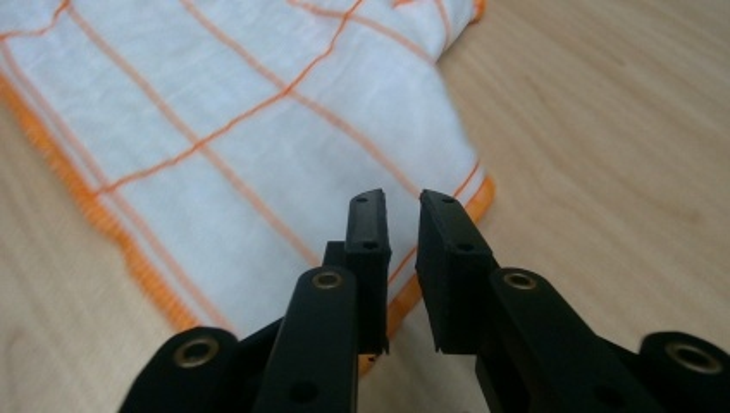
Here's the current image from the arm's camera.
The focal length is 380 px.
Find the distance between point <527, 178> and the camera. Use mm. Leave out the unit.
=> 159
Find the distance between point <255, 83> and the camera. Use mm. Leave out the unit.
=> 167
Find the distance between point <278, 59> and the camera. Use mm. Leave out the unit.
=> 176
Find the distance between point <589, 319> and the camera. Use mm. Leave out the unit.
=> 132
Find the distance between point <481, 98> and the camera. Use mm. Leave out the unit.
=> 179
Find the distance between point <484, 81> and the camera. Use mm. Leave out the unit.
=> 185
